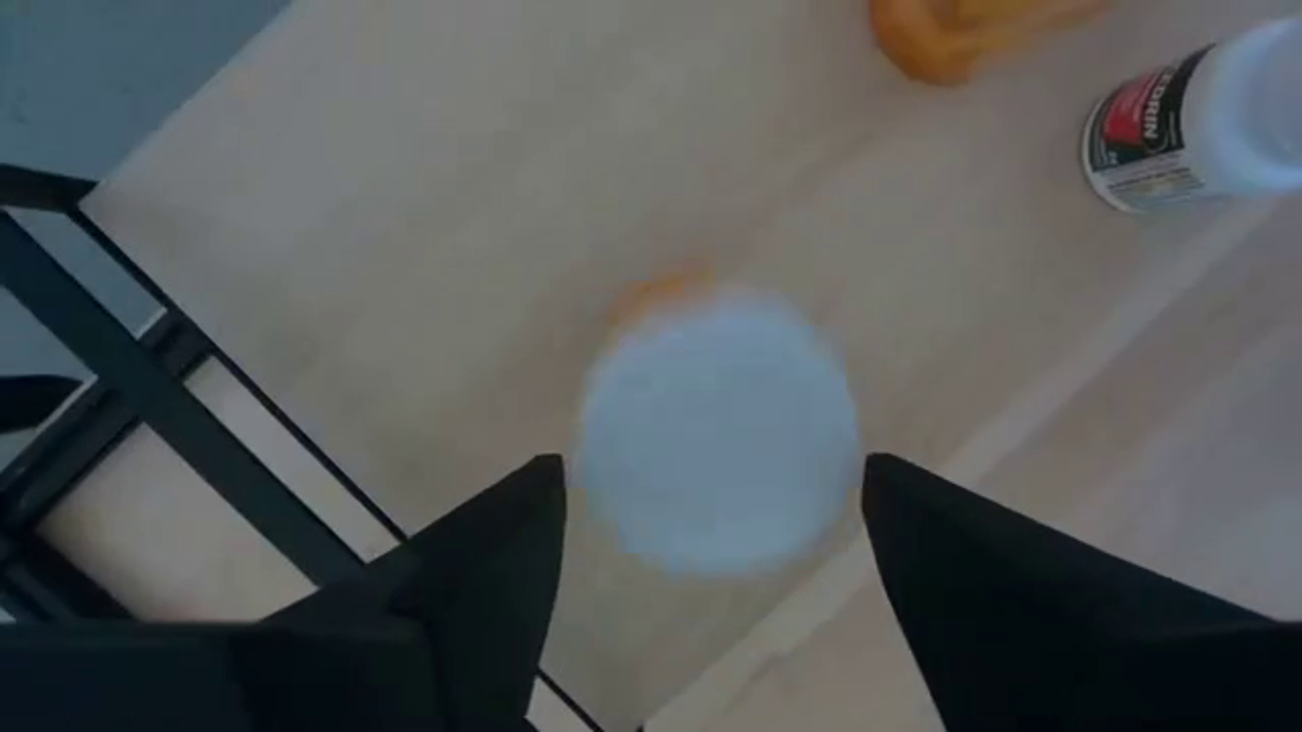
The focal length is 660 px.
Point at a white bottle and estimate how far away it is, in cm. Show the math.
Location: (1201, 123)
Endpoints: (1185, 57), (1207, 202)
Size in the image = √((1207 - 1185)² + (202 - 57)²) = 147 px
Actual size ≈ 3.2 cm
Depth = focal length · actual size / size in the image = 660 · 3.2 / 147 = 14.4 cm
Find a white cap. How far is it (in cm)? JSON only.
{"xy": [711, 458], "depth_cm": 9.0}
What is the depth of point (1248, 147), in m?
0.131
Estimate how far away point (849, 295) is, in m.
0.162
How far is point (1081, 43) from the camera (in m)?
0.159
